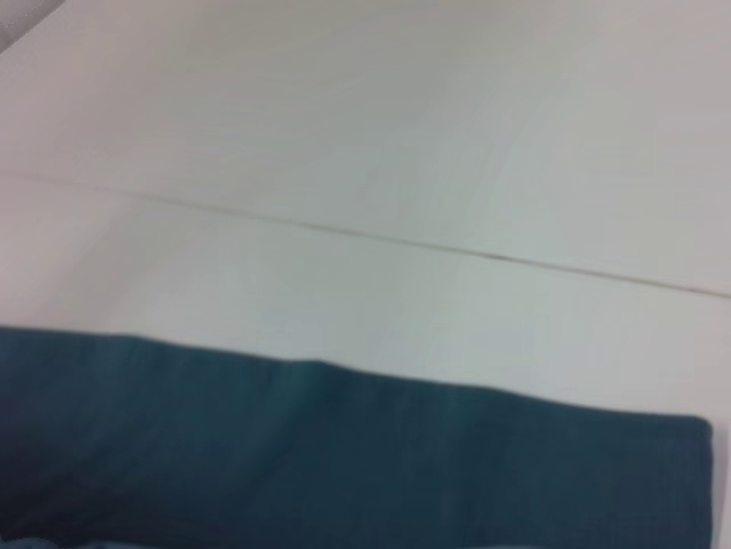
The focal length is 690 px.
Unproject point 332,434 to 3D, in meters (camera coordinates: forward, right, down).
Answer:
(0.381, -0.021, 0.086)

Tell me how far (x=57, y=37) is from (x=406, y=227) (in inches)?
25.13

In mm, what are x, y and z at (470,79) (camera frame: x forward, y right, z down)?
(579, 82, -164)

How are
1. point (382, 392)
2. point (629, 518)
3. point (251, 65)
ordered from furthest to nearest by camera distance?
point (251, 65), point (382, 392), point (629, 518)

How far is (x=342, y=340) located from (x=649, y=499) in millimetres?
191

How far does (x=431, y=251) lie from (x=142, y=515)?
234mm

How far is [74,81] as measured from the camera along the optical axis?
77.6cm

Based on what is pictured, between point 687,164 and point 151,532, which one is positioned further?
point 687,164

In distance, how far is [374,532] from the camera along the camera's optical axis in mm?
337

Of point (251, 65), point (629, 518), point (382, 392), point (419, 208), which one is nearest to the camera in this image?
point (629, 518)

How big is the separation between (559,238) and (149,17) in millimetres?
635

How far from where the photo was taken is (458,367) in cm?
39.2

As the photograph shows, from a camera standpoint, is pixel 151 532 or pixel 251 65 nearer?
pixel 151 532

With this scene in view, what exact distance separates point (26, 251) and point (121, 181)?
0.097 meters

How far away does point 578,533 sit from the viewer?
1.029ft

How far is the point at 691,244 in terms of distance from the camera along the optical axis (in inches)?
16.17

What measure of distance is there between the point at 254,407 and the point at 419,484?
0.113 m

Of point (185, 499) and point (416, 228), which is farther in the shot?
point (416, 228)

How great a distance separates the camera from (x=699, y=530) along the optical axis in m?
0.304

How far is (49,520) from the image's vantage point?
0.389m

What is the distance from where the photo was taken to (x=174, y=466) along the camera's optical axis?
15.51 inches

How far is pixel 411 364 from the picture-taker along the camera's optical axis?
0.401 meters

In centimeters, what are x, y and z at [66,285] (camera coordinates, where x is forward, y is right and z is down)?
(53.0, -23.2, 0.6)
